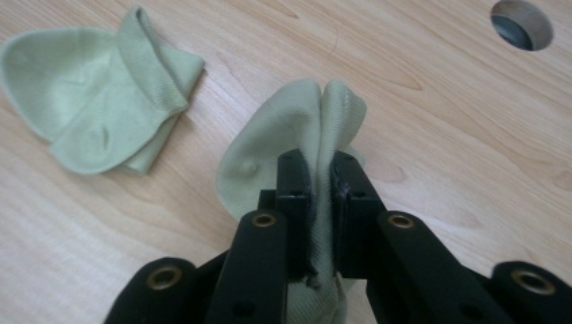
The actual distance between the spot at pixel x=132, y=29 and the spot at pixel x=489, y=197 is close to 23.2 centimetres.
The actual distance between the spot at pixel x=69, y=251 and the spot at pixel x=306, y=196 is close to 13.8 centimetres.
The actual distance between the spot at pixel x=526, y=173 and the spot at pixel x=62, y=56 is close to 28.9 centimetres.
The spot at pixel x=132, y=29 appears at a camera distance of 16.4 centimetres.
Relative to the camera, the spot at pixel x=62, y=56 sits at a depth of 16.4 centimetres.
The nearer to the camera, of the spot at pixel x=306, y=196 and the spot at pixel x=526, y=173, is the spot at pixel x=306, y=196.
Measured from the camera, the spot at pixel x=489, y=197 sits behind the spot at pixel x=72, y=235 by 3.0 centimetres.
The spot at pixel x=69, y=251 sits 14.5 centimetres from the camera.
